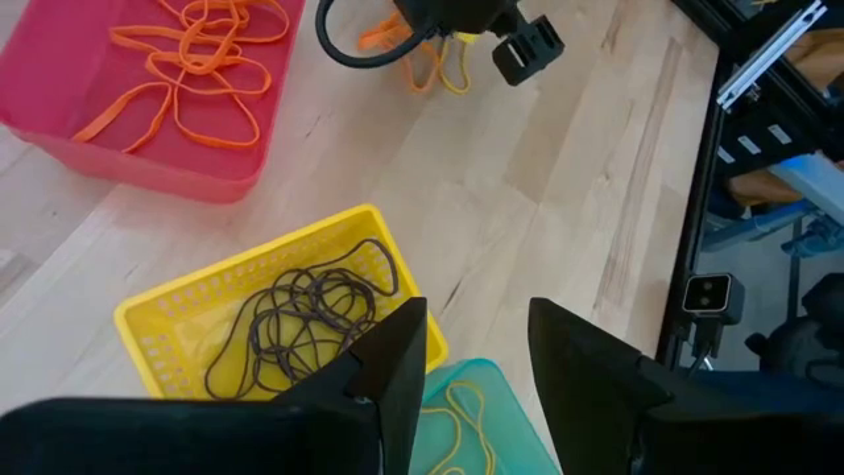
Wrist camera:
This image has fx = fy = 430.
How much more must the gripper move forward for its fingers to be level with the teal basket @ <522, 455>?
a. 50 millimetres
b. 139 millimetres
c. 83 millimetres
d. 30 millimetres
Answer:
b.
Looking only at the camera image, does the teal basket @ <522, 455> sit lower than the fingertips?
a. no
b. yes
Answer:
b.
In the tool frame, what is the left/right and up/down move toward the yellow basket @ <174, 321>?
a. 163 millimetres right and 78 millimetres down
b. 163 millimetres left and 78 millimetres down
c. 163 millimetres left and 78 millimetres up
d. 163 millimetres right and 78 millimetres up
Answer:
b.
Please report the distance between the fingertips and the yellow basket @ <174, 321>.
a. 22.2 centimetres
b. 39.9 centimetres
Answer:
a.
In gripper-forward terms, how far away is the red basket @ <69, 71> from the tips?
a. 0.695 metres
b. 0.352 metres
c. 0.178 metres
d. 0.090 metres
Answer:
c.
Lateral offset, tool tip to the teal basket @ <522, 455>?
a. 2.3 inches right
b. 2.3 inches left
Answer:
a.
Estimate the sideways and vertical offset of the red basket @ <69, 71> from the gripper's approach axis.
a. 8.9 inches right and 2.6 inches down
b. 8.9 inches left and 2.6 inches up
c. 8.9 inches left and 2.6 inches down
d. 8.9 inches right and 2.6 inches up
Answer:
b.
